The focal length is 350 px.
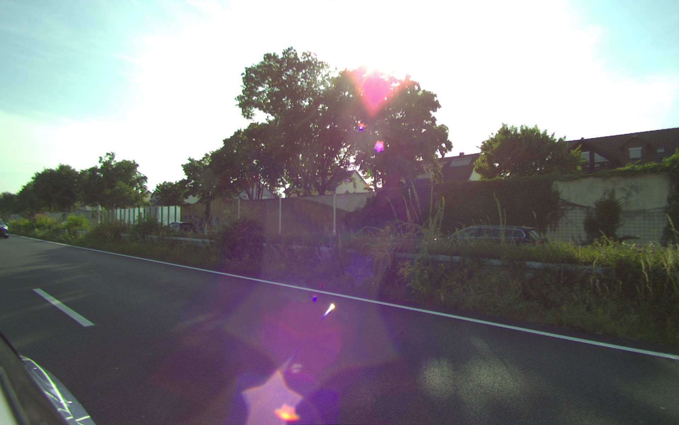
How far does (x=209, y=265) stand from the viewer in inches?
427

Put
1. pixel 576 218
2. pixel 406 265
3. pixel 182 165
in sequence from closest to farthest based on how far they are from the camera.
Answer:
pixel 406 265 → pixel 576 218 → pixel 182 165

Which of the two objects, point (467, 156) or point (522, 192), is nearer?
point (522, 192)

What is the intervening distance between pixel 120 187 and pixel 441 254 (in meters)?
71.0

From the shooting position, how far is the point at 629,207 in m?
14.6

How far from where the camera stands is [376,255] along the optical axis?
786 centimetres

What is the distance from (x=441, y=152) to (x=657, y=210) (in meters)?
12.0

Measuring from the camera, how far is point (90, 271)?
10154 mm

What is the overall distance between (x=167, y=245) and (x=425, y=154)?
55.3 feet

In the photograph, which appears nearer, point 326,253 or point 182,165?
point 326,253

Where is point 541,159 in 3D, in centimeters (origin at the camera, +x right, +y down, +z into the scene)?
(1172, -299, 2068)

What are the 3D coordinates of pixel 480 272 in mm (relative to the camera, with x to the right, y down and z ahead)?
(2522, 1036, 6357)

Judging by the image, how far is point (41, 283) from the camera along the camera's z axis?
826 cm

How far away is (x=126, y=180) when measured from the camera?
238 feet

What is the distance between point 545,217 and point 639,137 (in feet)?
77.1

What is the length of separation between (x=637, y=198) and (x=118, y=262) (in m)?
20.1

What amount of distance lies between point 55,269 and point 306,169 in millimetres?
24276

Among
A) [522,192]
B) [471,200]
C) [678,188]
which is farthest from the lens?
[471,200]

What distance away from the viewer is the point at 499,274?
6086mm

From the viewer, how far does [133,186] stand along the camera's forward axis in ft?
244

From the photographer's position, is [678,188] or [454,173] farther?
[454,173]

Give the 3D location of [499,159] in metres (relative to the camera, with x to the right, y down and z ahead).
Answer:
(9.11, -2.92, 20.30)

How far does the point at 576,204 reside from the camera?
15.8 m
